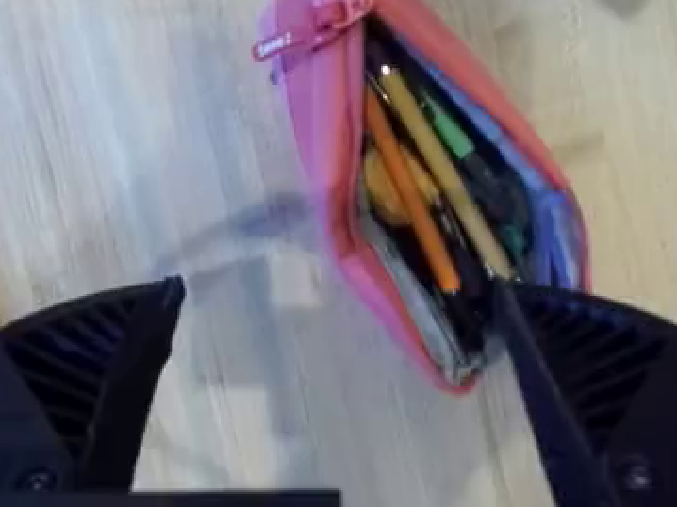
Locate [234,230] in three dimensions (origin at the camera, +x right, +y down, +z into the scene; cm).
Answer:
(-5.6, -1.2, 37.4)

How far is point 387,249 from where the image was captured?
32.5 cm

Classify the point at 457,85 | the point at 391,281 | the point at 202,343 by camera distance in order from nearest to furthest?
the point at 457,85, the point at 391,281, the point at 202,343

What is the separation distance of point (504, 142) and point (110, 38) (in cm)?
21.7

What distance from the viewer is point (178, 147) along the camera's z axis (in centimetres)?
36.8

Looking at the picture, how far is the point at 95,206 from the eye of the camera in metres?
0.373

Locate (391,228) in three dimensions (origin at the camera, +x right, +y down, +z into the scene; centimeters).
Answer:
(2.6, -1.2, 33.8)

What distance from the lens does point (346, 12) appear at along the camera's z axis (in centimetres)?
26.7

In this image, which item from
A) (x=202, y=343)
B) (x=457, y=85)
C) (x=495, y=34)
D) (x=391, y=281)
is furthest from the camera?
(x=202, y=343)

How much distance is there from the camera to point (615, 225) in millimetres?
372

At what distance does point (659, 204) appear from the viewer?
370mm

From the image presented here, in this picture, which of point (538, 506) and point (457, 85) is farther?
point (538, 506)

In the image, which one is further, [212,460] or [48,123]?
[212,460]

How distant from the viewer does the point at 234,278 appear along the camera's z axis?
37.8 centimetres

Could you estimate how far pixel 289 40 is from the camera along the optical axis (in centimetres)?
28.9

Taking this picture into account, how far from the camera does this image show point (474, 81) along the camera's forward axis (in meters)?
0.273

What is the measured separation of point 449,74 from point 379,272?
3.59 inches

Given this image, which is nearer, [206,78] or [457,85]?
[457,85]

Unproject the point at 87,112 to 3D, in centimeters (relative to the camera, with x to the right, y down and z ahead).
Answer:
(-13.4, -7.6, 36.6)

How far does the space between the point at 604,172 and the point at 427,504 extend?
208mm

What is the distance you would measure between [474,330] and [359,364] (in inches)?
2.95

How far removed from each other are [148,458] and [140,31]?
0.776ft

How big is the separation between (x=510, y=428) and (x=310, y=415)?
11.1cm
